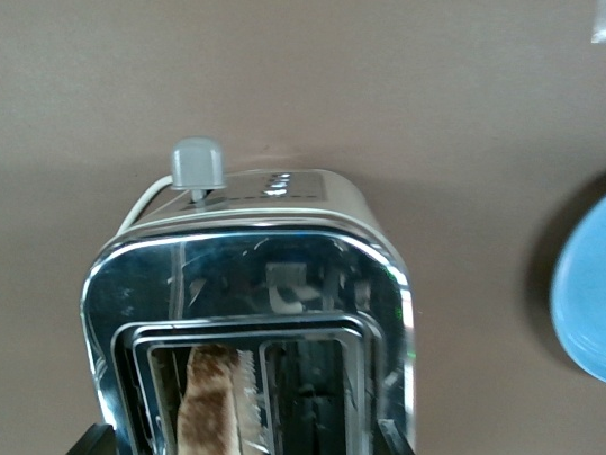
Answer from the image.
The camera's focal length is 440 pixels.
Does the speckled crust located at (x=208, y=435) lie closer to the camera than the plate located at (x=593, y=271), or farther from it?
closer
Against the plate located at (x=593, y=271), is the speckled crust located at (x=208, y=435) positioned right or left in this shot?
left
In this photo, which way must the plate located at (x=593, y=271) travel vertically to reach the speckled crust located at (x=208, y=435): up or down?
down
